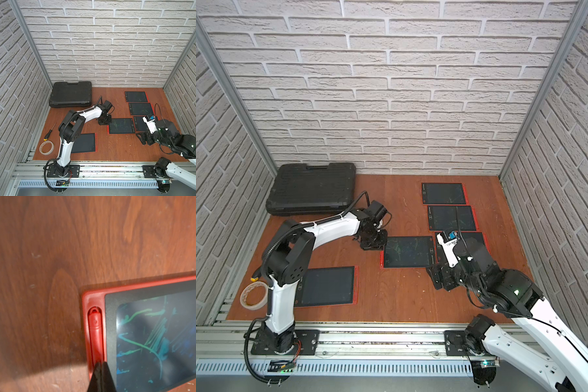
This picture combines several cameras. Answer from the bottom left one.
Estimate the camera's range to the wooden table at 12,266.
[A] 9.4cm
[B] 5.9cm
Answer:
[B]
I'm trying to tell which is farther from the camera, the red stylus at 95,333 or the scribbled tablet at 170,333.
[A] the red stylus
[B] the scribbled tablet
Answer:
[B]
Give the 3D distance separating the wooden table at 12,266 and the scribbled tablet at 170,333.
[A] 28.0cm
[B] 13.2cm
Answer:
[B]
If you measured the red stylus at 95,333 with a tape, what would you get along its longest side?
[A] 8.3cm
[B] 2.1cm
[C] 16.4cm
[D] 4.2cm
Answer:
[D]
